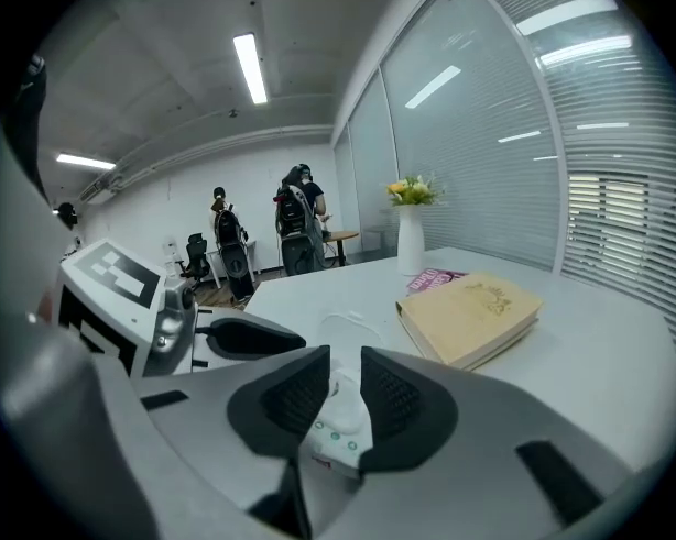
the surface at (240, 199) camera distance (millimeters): 3119
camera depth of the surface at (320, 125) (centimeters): 257.8
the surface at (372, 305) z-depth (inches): 15.6
